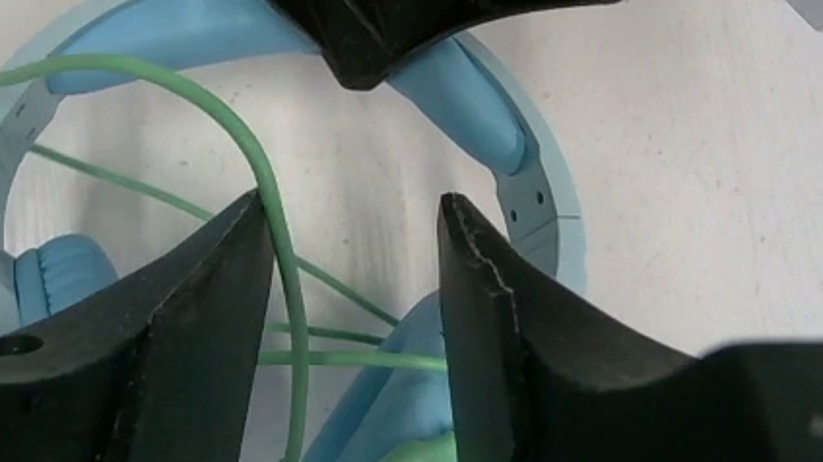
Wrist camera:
Q: Once the photo is flipped left to right, which side of the frame holds the earcup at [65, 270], left or right?
(A) left
(B) right
A: B
Q: Which way should the earcup slide to reach the farther side edge of the photo, left or right?
(A) right
(B) left
A: A
